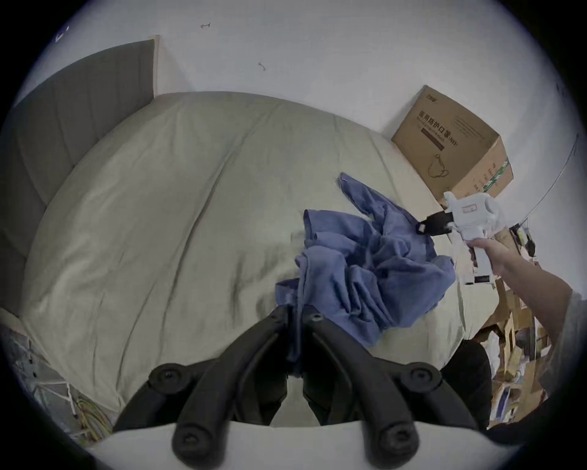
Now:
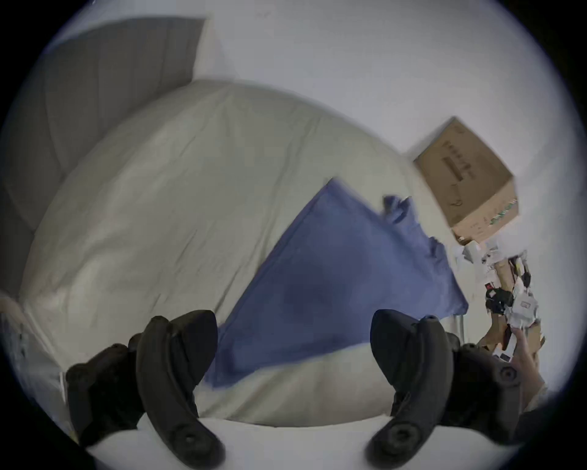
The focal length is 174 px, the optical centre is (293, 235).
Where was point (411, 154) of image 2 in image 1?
[388, 131]
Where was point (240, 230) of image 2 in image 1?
[169, 230]
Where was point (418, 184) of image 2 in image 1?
[395, 160]
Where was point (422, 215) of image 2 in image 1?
[400, 189]
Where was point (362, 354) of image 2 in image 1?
hidden
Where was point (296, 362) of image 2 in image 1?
hidden
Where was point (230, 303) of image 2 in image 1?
[157, 302]
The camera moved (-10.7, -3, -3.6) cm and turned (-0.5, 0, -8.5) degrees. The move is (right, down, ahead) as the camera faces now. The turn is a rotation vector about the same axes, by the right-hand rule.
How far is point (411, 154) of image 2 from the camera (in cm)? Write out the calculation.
In image 1: (388, 131)
Lens distortion: too large to triangulate
Estimated depth ≈ 96.8 cm
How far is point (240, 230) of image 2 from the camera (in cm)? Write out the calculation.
In image 1: (169, 230)
Lens distortion: too large to triangulate
Estimated depth ≈ 26.4 cm
